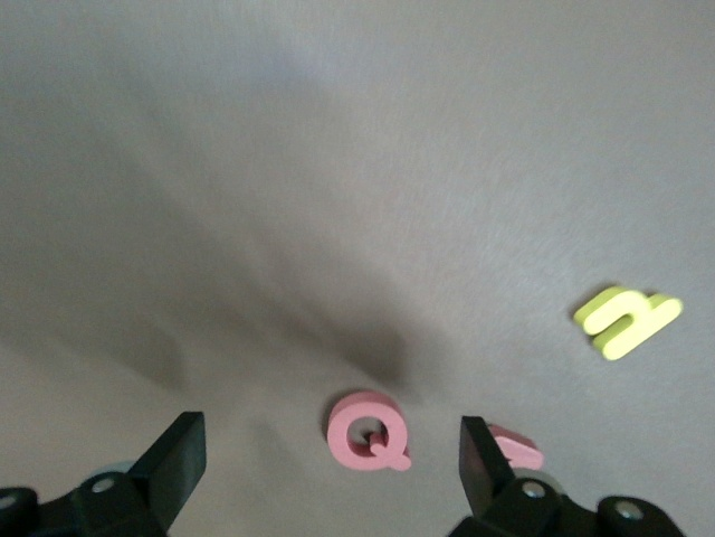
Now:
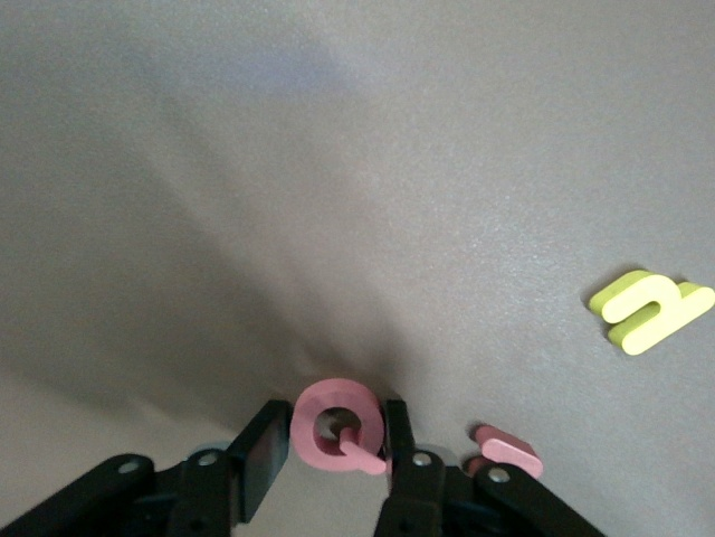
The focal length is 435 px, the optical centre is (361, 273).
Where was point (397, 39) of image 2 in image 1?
[398, 111]
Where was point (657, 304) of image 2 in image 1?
[630, 316]
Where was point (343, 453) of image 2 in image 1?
[373, 454]
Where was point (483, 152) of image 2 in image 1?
[475, 197]
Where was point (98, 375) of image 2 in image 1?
[164, 396]
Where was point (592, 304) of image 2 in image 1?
[576, 318]
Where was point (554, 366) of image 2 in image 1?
[548, 371]
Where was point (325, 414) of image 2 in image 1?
[356, 422]
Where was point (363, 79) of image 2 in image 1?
[373, 145]
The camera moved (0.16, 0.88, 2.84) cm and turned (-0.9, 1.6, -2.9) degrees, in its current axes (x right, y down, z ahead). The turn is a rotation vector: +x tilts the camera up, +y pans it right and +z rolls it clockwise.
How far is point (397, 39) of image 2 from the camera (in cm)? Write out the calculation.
In image 1: (398, 111)
Lens distortion: small
Corrected for the turn = (398, 111) rotated by (0.9, -1.6, 2.9) degrees = (394, 105)
Shift in y = 105 − 39 = 66 px
Pixels from centre = 105 − 273 = -168 px
Depth = (focal length × move down − pixels from centre × move ahead) ÷ shift = (435 × 0.88 − (-168) × 2.84) ÷ 66 = (382.8 − (-477.12)) ÷ 66 = 859.92 ÷ 66 = 13.0 cm
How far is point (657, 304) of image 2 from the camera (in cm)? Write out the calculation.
In image 1: (630, 316)
Lens distortion: small
Corrected for the turn = (630, 316) rotated by (0.9, -1.6, 2.9) degrees = (611, 321)
Shift in x = 611 − 657 = -46 px
Pixels from centre = 611 − 361 = 250 px
Depth = (focal length × move right − pixels from centre × move ahead) ÷ shift = (435 × 0.16 − 250 × 2.84) ÷ (-46) = (69.6 − 710) ÷ (-46) = -640.4 ÷ (-46) = 13.9 cm
